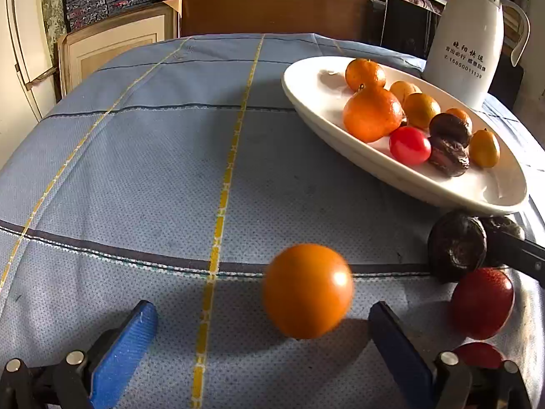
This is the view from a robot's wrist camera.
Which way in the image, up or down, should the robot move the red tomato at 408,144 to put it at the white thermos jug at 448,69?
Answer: Up
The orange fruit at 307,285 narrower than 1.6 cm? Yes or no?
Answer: No
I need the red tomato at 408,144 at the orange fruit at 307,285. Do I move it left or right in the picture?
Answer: Left
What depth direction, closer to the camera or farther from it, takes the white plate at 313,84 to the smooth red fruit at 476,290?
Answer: Closer
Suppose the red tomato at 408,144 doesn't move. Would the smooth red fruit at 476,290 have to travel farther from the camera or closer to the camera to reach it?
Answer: Farther
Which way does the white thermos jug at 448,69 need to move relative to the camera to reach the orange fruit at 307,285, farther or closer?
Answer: Closer
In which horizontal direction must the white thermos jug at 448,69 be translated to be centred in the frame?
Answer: Left
